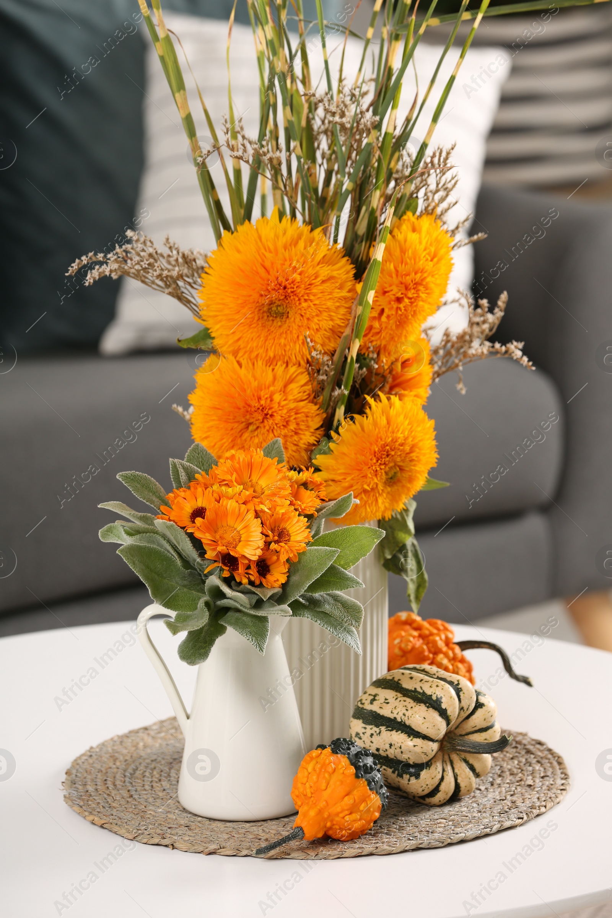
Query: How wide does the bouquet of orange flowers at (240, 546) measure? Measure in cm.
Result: Approximately 19.1 centimetres.
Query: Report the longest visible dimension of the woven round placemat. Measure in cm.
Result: It's 36.9 centimetres long.
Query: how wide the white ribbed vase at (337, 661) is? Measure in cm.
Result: It measures about 8.5 centimetres.
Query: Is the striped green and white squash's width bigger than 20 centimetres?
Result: no
